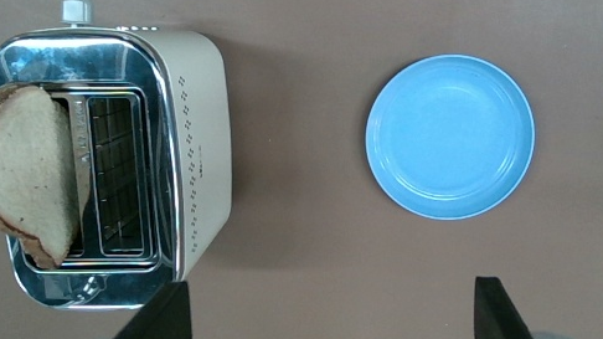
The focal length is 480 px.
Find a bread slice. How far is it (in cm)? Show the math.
Pixel: (19, 147)
Endpoints: (22, 85), (22, 246)
Apparent span = 246 - 85 = 161 px
True span ≈ 12.9 cm
Distance = focal length × true span / apparent span = 480 × 12.9 / 161 = 38.5 cm
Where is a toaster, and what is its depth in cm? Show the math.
Pixel: (140, 90)
Endpoints: (101, 27), (130, 307)
Apparent span = √((130 - 101)² + (307 - 27)²) = 281 px
True span ≈ 24.7 cm
Distance = focal length × true span / apparent span = 480 × 24.7 / 281 = 42.2 cm
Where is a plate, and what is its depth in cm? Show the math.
Pixel: (449, 133)
Endpoints: (366, 137), (534, 137)
Apparent span = 534 - 366 = 168 px
True span ≈ 19.9 cm
Distance = focal length × true span / apparent span = 480 × 19.9 / 168 = 56.9 cm
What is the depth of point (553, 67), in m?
0.573
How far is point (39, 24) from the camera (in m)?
0.559
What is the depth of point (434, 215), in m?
0.583
